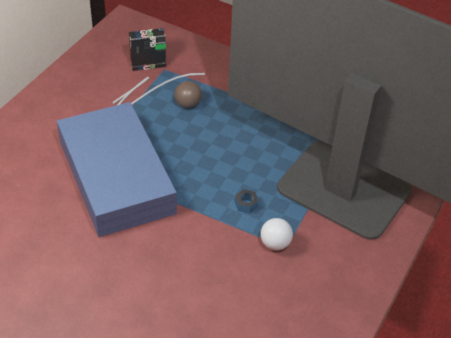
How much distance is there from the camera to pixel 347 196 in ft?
4.971

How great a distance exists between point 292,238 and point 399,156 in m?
0.235

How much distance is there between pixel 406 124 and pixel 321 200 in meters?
0.243

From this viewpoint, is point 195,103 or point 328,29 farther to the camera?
point 195,103

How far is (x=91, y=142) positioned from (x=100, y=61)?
319 mm

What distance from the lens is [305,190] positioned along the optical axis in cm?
153.5

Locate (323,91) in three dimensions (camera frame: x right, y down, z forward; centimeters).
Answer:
(17.2, -13.5, 142.4)

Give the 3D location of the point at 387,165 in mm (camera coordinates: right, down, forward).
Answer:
(287, -7, 1442)

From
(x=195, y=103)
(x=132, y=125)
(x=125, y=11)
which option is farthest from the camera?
(x=125, y=11)

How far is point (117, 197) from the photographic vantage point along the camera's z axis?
4.721ft

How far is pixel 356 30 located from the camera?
51.13 inches

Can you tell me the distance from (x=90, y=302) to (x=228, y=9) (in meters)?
2.357

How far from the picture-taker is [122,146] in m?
1.525

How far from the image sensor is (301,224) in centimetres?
149.1

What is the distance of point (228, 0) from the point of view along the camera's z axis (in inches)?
138.89

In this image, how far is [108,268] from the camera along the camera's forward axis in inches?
55.46

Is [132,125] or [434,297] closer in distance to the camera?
[132,125]
